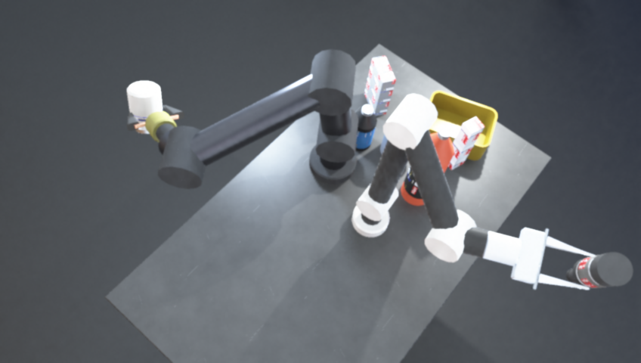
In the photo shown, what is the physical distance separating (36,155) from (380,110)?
1799mm

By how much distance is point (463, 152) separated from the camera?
1533 millimetres

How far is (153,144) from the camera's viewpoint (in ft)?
8.78

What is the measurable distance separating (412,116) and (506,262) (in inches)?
13.98

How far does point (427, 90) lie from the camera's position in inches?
68.72

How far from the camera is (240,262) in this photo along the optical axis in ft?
4.69

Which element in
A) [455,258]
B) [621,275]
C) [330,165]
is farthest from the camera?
[330,165]

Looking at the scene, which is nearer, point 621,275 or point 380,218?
point 621,275

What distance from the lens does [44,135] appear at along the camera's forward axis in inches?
104.58

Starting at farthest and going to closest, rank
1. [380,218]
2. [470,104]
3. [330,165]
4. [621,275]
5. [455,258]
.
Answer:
[470,104] → [330,165] → [380,218] → [455,258] → [621,275]

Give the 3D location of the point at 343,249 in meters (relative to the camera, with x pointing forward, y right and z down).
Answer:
(1.467, 0.062, 0.183)

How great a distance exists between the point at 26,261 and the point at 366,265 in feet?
5.44

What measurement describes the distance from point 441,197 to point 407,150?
0.12 meters

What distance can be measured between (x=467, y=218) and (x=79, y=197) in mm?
1983

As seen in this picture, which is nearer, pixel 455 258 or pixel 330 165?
pixel 455 258

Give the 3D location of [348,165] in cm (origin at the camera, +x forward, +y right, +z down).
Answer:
(155.2, 8.0, -4.4)

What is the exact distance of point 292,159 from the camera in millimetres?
1591

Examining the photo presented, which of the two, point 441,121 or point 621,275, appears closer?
point 621,275

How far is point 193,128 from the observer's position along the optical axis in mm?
1276

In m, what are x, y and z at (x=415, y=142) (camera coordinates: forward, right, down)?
(1.050, 0.182, -0.075)

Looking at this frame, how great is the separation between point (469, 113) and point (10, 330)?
6.463 ft

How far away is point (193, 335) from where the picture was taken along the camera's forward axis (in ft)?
4.38

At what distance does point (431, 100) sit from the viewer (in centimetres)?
163.0
